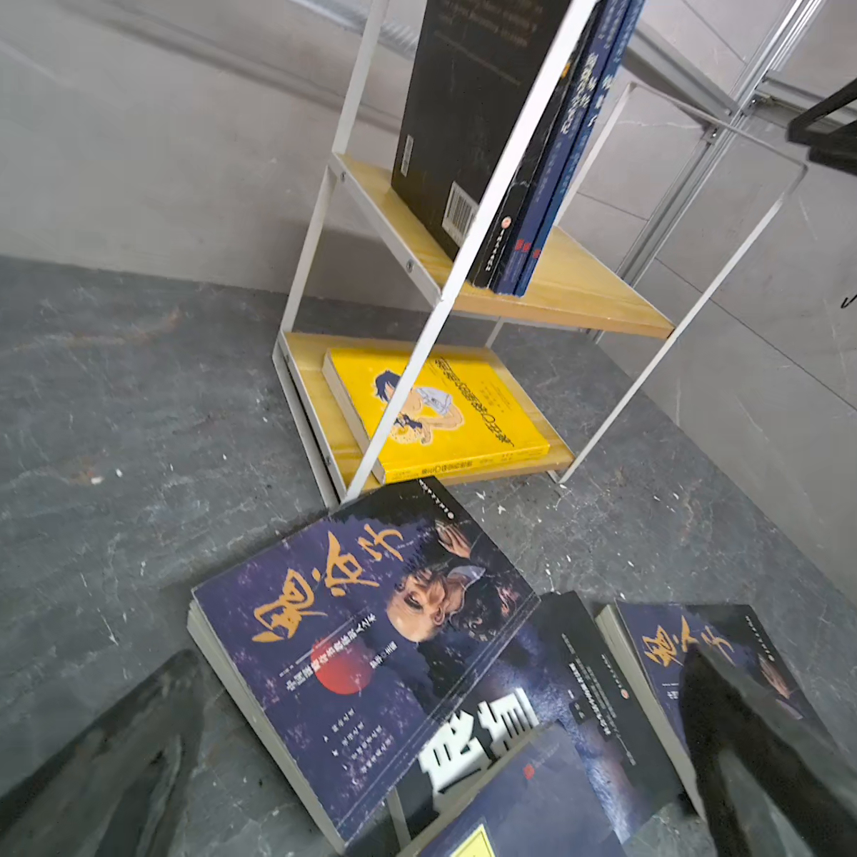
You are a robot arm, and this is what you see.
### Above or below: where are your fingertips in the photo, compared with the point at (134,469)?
below

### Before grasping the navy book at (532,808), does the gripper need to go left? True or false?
false

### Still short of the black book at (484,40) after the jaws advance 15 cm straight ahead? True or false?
true

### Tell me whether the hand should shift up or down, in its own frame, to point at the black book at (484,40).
up

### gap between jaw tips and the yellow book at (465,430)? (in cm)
38.3 cm

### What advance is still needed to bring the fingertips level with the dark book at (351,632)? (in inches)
6.0 in

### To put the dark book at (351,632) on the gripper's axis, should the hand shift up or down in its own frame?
down

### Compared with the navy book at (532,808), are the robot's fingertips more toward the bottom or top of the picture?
top

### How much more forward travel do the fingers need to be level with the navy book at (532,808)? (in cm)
8.6 cm

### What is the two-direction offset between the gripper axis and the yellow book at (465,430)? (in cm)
right by 2.3 cm; down by 14.3 cm

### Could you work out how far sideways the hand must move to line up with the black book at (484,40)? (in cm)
right by 2.4 cm

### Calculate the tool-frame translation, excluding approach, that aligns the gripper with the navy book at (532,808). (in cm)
right by 5.1 cm; down by 22.5 cm

